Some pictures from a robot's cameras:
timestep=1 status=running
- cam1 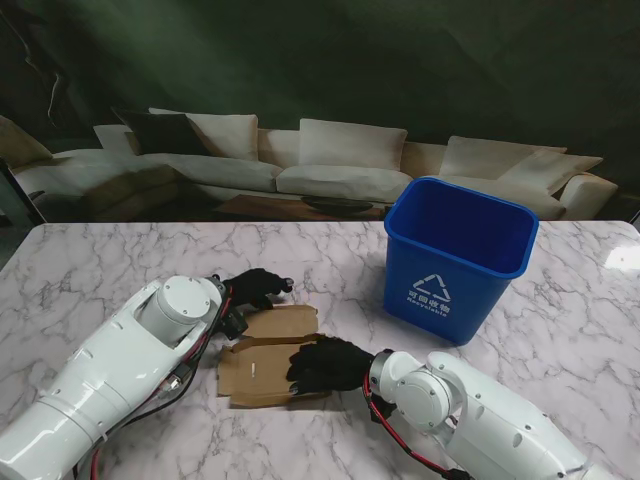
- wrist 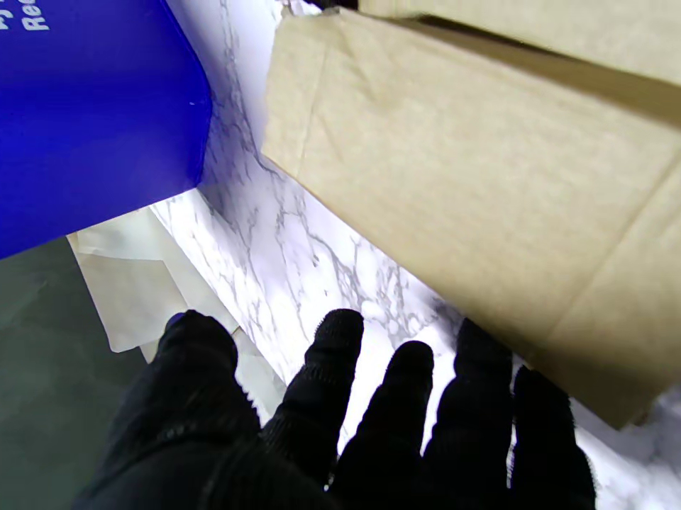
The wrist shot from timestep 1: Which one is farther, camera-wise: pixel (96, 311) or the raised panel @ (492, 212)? Of the two, pixel (96, 311) and the raised panel @ (492, 212), the farther is pixel (96, 311).
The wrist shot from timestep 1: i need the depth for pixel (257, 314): Pixel (257, 314) appears at a camera distance of 0.405 m.
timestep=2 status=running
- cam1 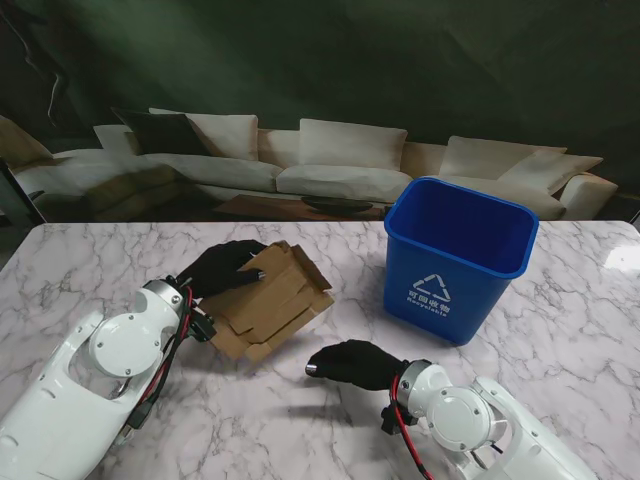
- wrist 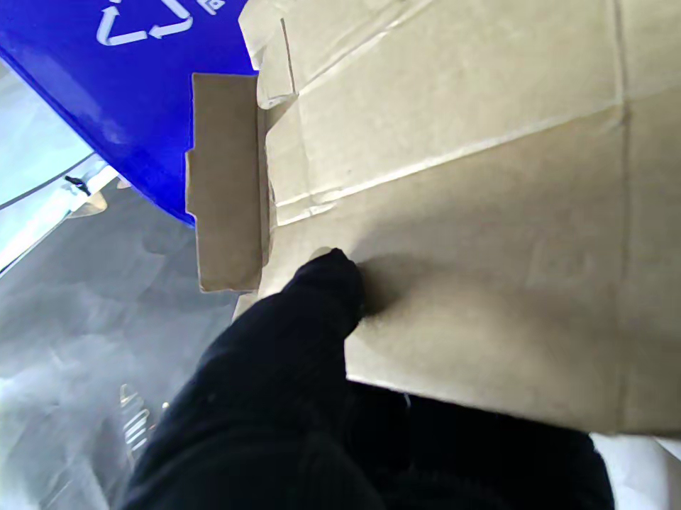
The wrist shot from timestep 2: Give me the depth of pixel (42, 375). The depth at pixel (42, 375) is 0.905 m.
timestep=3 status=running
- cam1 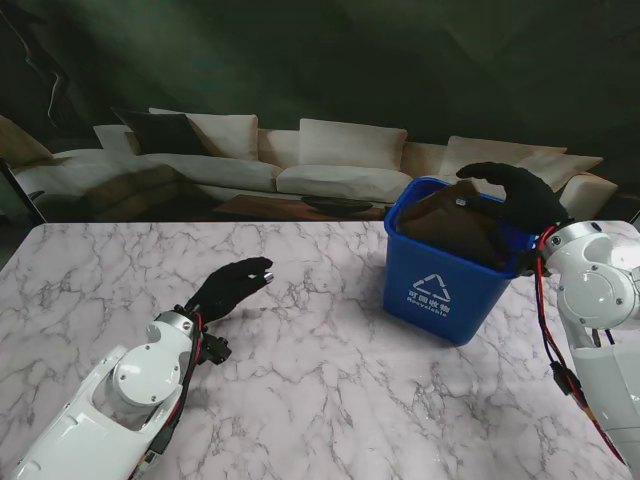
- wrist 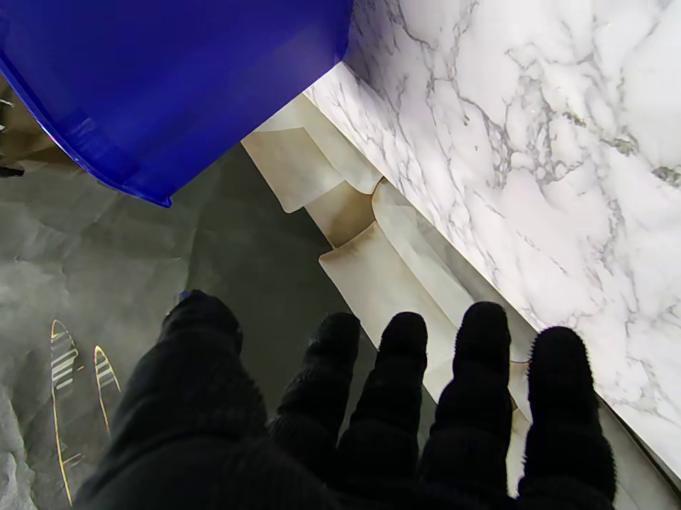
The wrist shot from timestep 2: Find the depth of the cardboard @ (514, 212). Relative to the camera, the cardboard @ (514, 212) sits at a depth of 0.092 m.
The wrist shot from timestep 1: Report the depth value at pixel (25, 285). The camera sees pixel (25, 285) at a depth of 0.708 m.
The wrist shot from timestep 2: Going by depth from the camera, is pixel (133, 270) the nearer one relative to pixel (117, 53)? no
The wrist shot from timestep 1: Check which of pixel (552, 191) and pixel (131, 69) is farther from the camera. Ranking pixel (552, 191) and pixel (131, 69) by depth, the farther comes out as pixel (131, 69).
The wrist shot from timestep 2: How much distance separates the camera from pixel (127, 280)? Seen from the camera, pixel (127, 280) lies at a depth of 0.940 m.
